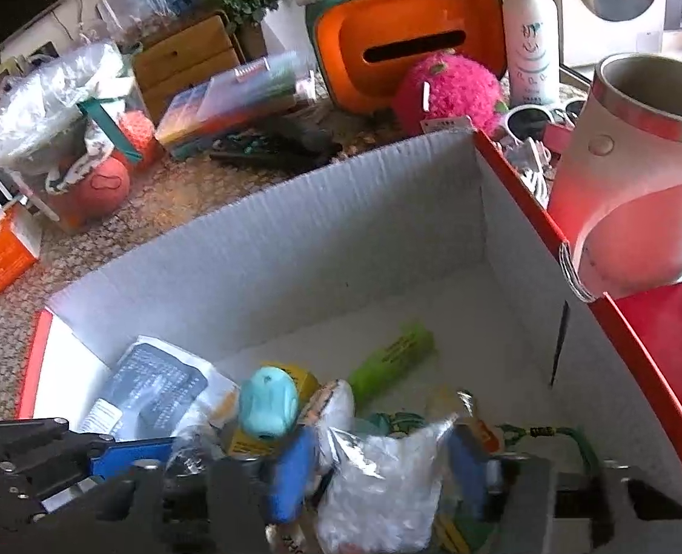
The depth of the spot at pixel (65, 163) is 18.4 inches.
The vector from the spot at pixel (311, 0) to the spot at pixel (185, 6) has a length of 58.6 inches.
The distance between the lens and the spot at pixel (672, 85) is 7.6 inches.
Along the camera's viewing axis, the spot at pixel (311, 0) is 15.2 inches out.
The distance of the spot at pixel (128, 257) from the spot at pixel (111, 72) is about 13.7 inches.
Looking at the spot at pixel (128, 257) and the spot at pixel (185, 6), the camera sits closer to the spot at pixel (128, 257).
Seen from the camera, the spot at pixel (111, 72) lies at a depth of 17.8 inches.
